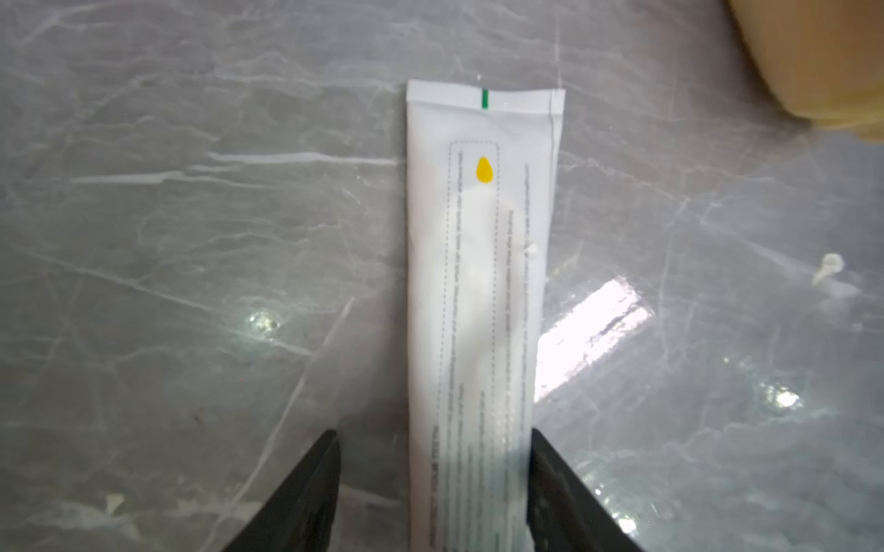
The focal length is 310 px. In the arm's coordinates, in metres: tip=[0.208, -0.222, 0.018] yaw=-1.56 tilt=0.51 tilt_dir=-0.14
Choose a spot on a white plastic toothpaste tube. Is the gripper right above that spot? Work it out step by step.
White plastic toothpaste tube: at (483, 136)
Going straight down, the gripper lands at: (435, 446)
Offset right in the picture ~ 0.015 m
Offset up in the picture ~ 0.088 m
Picture right, in the arm's axes = (cos(yaw), sin(yaw)) = (cos(-1.56), sin(-1.56)) = (0.011, -1.000)
Picture up, in the arm's axes = (-sin(yaw), cos(yaw)) = (1.000, 0.011)
Move = offset right * picture right + offset up * picture up = 0.015 * (0.011, -1.000) + 0.088 * (1.000, 0.011) = (0.088, -0.014) m
Goal = tip + move = (0.208, -0.222) + (0.088, -0.014) = (0.296, -0.236) m
Distance to move = sqrt(0.088**2 + (-0.014)**2) = 0.089 m
Lined up (within 0.02 m)? 0.089 >= 0.02, so no
